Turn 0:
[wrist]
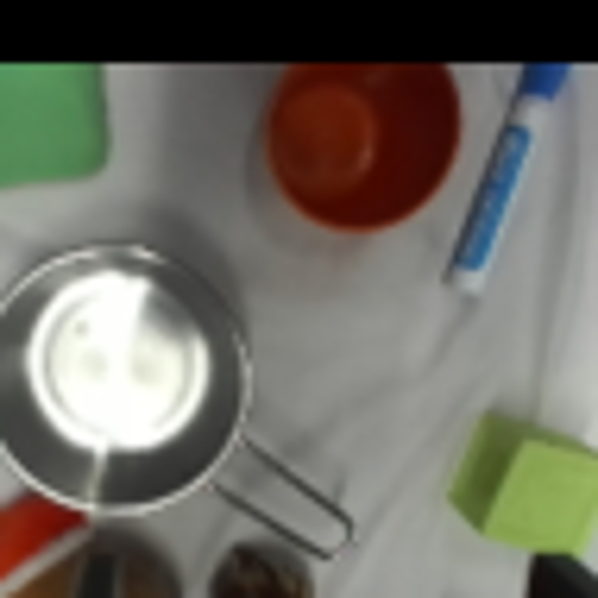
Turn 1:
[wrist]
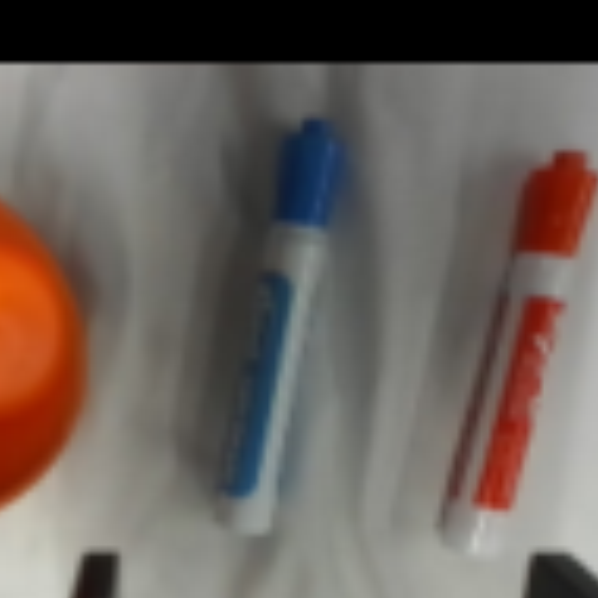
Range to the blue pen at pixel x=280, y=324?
About 22.5 cm
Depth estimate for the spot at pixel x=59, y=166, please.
About 23.0 cm
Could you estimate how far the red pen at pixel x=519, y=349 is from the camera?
About 23.5 cm
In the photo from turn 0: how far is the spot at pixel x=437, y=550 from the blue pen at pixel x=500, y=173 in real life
About 20.4 cm
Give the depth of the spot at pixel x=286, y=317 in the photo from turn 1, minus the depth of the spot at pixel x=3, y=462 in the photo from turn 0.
-16.9 cm
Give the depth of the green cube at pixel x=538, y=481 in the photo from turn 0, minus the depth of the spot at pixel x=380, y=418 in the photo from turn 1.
14.8 cm
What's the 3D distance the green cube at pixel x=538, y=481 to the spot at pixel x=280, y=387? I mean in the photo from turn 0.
About 13.8 cm
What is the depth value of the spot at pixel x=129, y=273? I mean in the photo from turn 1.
About 23.2 cm
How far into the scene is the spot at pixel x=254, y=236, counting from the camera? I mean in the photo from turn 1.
About 23.9 cm
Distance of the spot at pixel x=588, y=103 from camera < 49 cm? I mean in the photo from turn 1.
Yep
